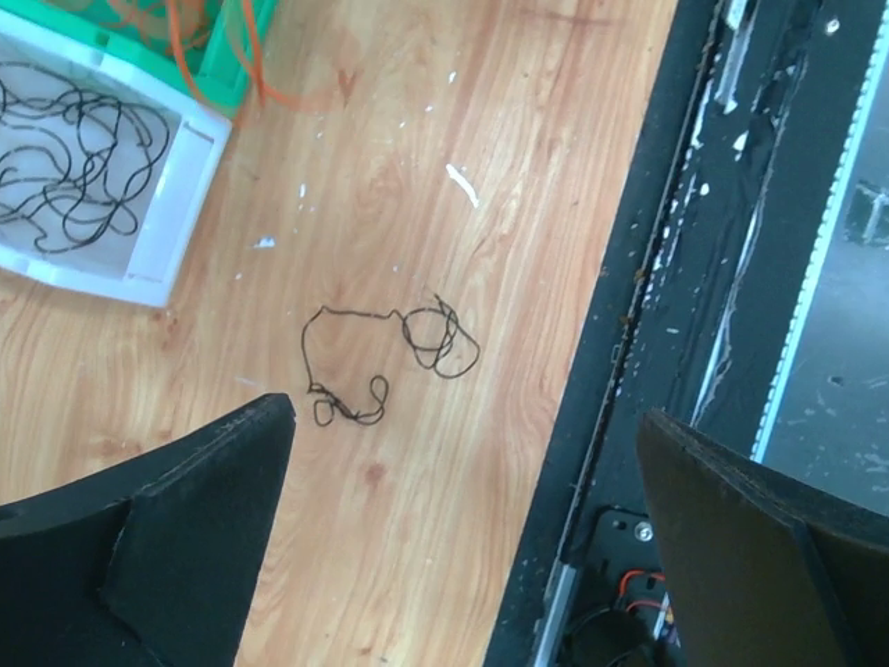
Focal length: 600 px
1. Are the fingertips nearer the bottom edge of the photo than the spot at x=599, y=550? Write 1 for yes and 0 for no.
0
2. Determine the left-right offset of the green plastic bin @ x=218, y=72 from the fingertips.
left: 14.5 cm
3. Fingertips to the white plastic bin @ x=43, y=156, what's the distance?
36.1 cm
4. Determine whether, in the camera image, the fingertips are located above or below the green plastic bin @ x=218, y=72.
below
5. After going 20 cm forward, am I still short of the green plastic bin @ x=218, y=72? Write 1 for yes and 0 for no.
1
